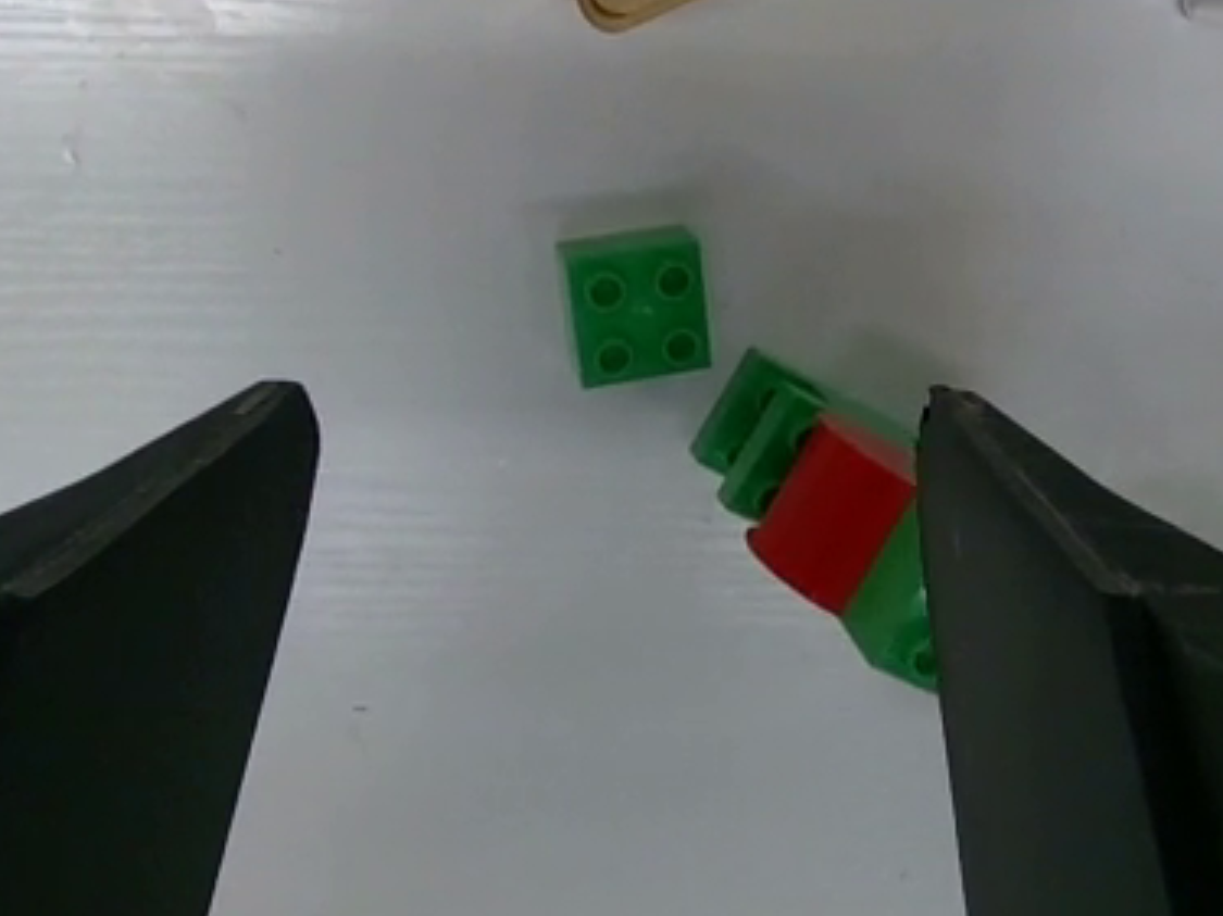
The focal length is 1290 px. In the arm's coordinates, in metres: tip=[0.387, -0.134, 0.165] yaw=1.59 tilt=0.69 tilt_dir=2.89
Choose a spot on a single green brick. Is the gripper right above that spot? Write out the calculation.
Single green brick: pixel (647, 304)
Where the gripper would land: (476, 200)
Offset right in the image ≈ 0.037 m
Offset up in the image ≈ -0.022 m
Image right, in the arm's axes = (cos(yaw), sin(yaw)) = (cos(1.59), sin(1.59)) = (-0.019, 1.000)
Image up, in the arm's axes = (-sin(yaw), cos(yaw)) = (-1.000, -0.019)
Move = offset right × image right + offset up × image up = 0.037 × (-0.019, 1.000) + (-0.022) × (-1.000, -0.019) = (0.021, 0.037) m
Goal = tip + move = (0.387, -0.134) + (0.021, 0.037) = (0.408, -0.097) m
Length of the move = √(0.021² + 0.037²) = 0.043 m
Lined up (within 0.02 m)? 0.043 ≥ 0.02, so no
